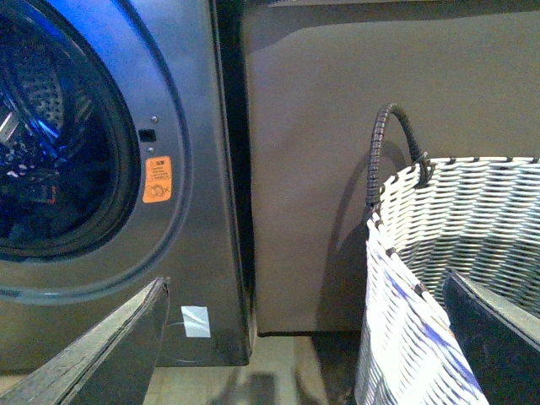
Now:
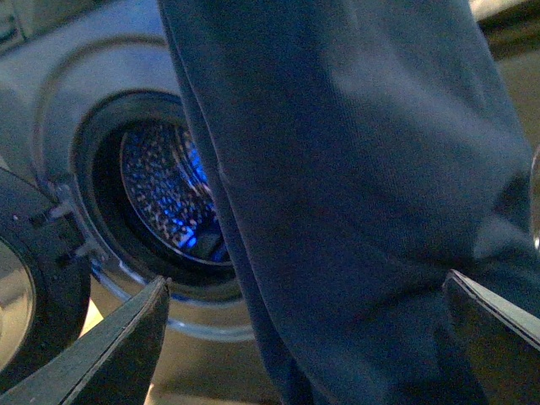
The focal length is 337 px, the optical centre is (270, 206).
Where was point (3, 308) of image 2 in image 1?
out of view
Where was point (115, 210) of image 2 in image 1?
out of view
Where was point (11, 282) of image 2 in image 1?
out of view
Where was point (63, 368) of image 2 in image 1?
on the gripper
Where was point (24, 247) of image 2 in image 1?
out of view
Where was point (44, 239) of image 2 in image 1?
out of view
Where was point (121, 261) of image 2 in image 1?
out of view
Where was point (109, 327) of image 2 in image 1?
on the gripper
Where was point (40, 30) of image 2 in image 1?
out of view
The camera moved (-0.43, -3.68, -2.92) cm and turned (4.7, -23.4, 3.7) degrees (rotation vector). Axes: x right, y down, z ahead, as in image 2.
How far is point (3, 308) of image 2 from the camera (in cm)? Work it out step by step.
Match in image 1: out of view, so can't triangulate
Depth ≈ 48.6 cm
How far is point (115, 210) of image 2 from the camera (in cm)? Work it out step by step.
Match in image 1: out of view, so can't triangulate
Depth ≈ 59.3 cm
